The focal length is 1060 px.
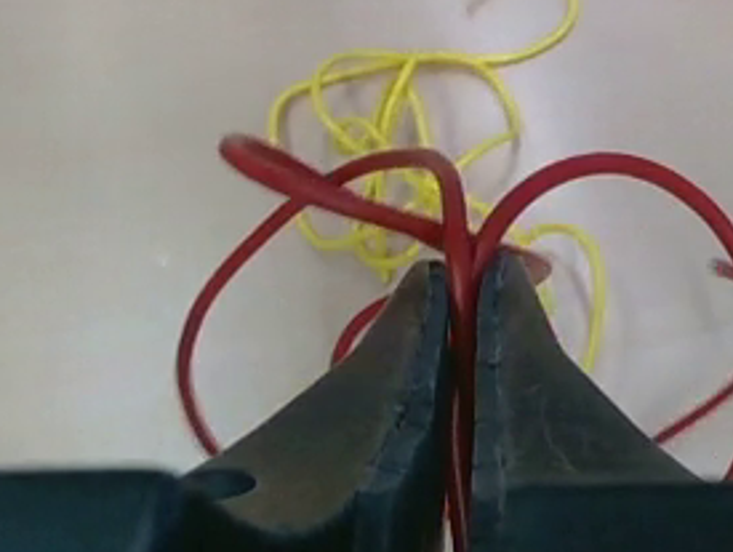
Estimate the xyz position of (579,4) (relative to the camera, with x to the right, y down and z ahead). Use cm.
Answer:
(7.0, -8.9, 33.4)

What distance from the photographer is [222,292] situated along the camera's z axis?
0.325 metres

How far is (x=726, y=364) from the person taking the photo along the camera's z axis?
0.979 feet

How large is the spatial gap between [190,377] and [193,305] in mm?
21

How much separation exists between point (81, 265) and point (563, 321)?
14.6 cm

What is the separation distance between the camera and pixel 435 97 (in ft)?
1.092

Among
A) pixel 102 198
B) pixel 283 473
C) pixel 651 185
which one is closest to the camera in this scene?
pixel 283 473

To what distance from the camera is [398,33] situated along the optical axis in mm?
341

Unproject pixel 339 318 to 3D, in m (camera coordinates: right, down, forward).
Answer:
(-0.007, 0.012, 0.318)

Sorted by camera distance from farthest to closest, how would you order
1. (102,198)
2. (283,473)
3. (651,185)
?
(102,198) → (651,185) → (283,473)

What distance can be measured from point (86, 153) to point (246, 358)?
0.086 m

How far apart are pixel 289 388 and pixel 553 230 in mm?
90

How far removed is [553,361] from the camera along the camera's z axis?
4.07 inches

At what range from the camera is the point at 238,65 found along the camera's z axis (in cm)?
34.5

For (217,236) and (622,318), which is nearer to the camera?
(622,318)

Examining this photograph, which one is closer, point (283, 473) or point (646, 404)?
point (283, 473)

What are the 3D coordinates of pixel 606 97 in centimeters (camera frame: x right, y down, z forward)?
(7.6, -5.6, 32.5)

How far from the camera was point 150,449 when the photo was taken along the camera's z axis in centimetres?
31.6

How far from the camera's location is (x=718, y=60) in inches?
12.71

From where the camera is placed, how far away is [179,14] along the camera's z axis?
0.353 metres

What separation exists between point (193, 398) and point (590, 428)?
0.242 m

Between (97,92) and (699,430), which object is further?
(97,92)
